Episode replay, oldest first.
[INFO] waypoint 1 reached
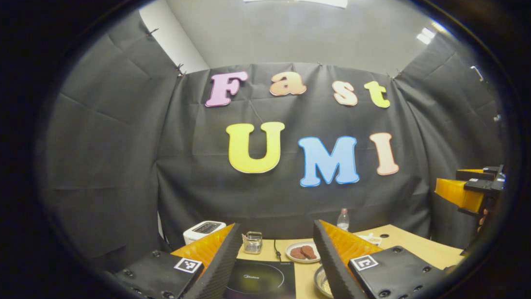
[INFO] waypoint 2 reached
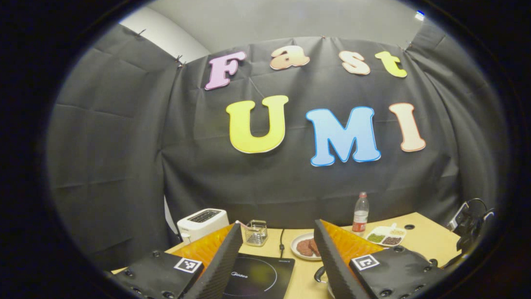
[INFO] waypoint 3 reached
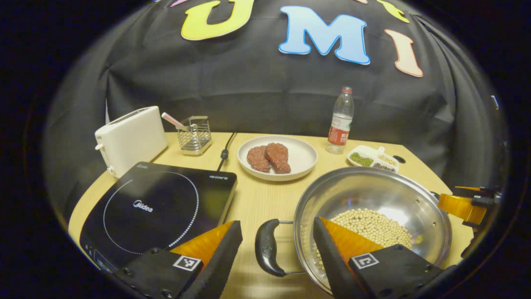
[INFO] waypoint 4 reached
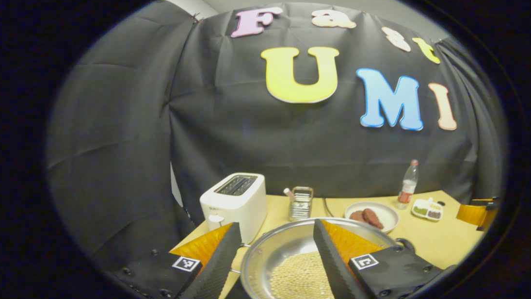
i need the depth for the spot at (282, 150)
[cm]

65.7

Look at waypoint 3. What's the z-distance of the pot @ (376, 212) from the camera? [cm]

21.9

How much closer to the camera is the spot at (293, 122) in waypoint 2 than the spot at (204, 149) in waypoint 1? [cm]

16.2

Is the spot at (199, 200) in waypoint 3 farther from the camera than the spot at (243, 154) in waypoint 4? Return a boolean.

False

